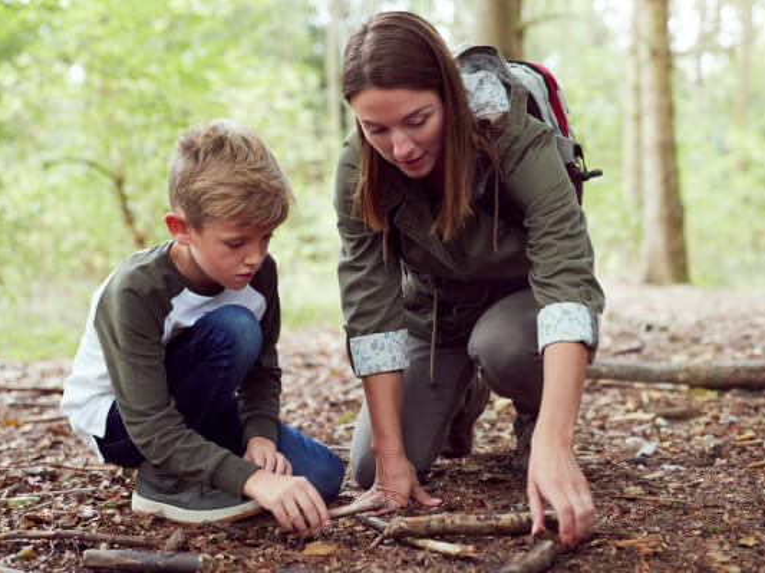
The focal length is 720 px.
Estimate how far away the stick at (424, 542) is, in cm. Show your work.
Opposite edges: (357, 521), (477, 557)
Actual span ≈ 32.9 cm
Span in pixels = √((477 − 357)² + (557 − 521)²) = 125 px
Distance = focal length × actual span / span in pixels = 720 × 32.9 / 125 = 189.5 cm
